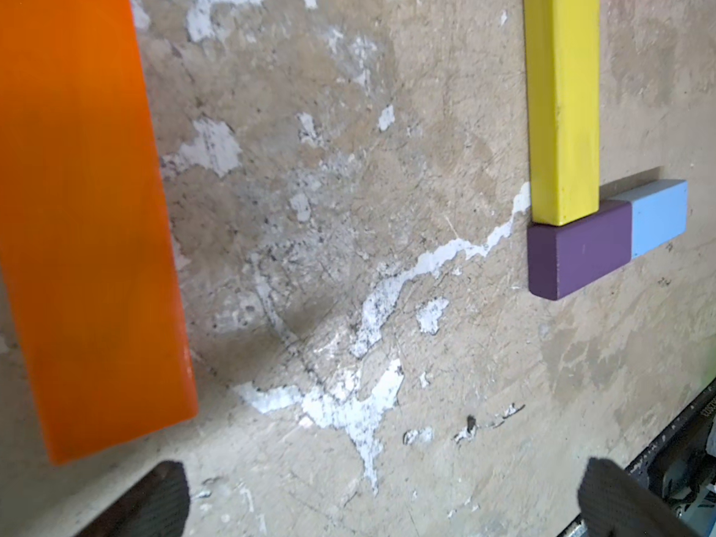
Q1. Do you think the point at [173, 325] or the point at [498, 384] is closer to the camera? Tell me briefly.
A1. The point at [173, 325], I think.

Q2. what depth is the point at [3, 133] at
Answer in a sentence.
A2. It's 3.1 inches away.

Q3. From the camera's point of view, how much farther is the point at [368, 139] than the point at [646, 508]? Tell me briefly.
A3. Estimated 2.1 inches.

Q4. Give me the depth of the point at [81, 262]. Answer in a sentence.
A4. The point at [81, 262] sits about 3.4 inches away.

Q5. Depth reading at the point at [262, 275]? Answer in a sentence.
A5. The camera is 4.7 inches from the point at [262, 275].

